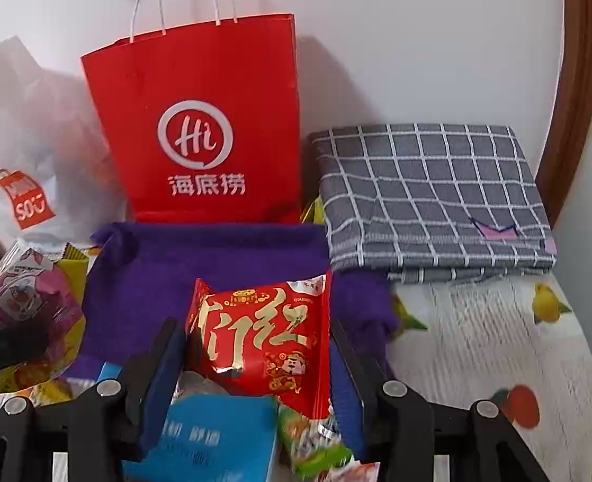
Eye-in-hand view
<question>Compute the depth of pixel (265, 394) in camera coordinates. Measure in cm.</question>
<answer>Roughly 10.3 cm.</answer>
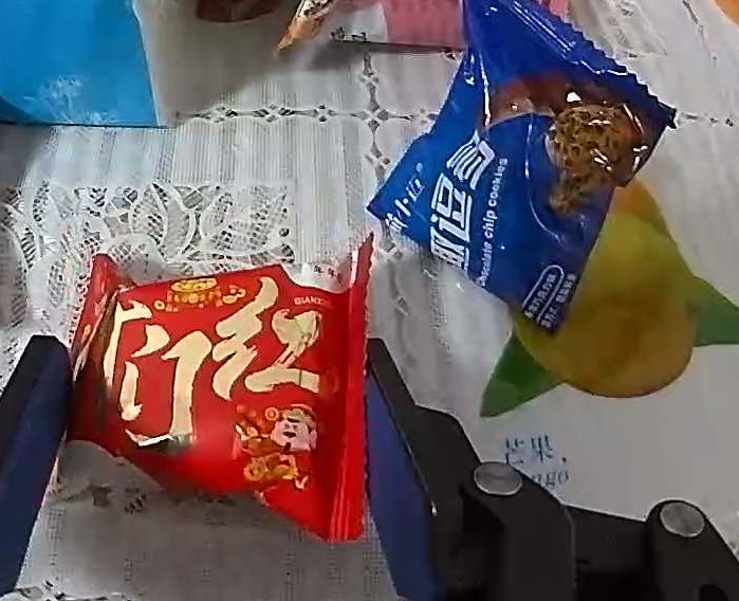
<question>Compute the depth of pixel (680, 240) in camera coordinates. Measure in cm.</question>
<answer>Roughly 16.1 cm.</answer>
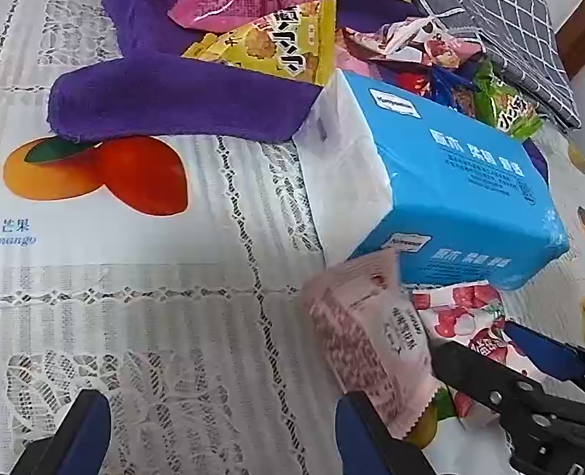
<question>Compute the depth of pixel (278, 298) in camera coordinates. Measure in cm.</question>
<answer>Roughly 18.6 cm.</answer>
